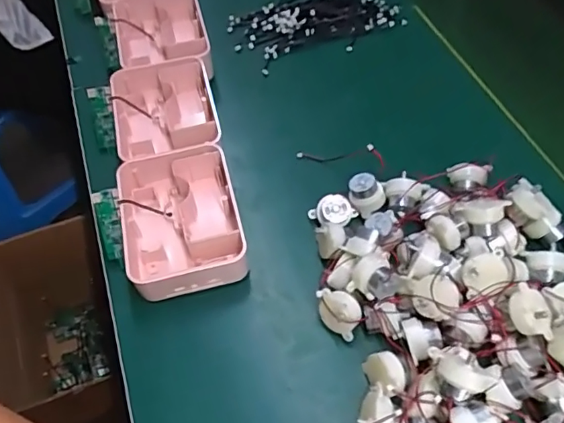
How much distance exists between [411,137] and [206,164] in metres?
0.228

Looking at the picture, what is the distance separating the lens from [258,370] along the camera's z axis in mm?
403

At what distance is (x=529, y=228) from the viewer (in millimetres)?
438

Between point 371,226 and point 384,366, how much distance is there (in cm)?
11.5

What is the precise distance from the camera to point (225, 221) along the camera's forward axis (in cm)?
48.2

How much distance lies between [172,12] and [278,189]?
275mm

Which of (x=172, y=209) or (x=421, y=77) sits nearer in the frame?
(x=172, y=209)

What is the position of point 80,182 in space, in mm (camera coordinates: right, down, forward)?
(-520, -75, 1300)

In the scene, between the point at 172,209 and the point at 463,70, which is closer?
the point at 172,209

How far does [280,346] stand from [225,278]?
7.5 cm

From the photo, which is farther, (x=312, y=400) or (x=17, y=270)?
(x=17, y=270)

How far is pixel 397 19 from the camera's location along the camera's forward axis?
0.622 m

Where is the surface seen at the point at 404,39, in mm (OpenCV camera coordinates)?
(146, -204, 608)

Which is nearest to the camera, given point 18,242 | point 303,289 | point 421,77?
point 303,289

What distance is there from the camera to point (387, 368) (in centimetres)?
36.9

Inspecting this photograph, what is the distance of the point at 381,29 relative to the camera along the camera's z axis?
0.616 meters

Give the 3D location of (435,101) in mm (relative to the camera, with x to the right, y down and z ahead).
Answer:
(169, -121, 562)

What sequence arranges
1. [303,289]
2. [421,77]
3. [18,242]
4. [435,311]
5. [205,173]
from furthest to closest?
1. [18,242]
2. [421,77]
3. [205,173]
4. [303,289]
5. [435,311]

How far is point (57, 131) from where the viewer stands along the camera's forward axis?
1182 mm

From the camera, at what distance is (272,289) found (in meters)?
0.436

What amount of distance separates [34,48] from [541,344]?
34.52 inches

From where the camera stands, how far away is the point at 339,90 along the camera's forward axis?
1.903 feet

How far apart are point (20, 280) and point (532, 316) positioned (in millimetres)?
1002
